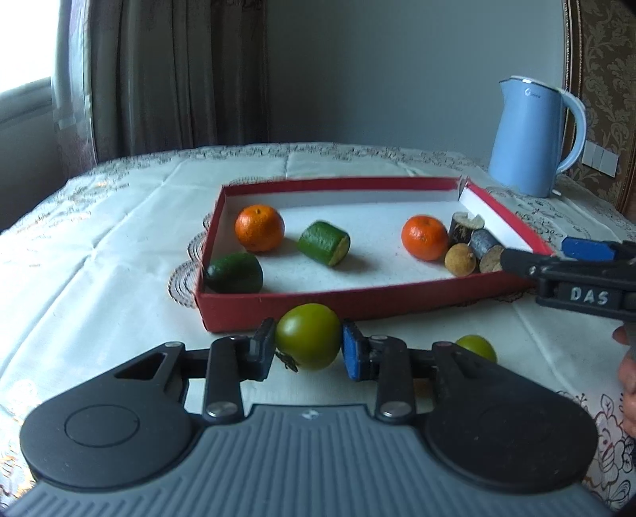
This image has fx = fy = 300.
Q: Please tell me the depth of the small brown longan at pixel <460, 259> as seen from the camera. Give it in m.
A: 0.225
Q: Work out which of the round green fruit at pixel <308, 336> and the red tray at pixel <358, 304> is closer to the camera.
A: round green fruit
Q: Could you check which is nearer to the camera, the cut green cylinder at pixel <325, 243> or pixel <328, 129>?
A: cut green cylinder at pixel <325, 243>
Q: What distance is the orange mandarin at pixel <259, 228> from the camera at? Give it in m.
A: 0.244
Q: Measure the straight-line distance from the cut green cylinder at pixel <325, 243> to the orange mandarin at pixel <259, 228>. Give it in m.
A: 0.057
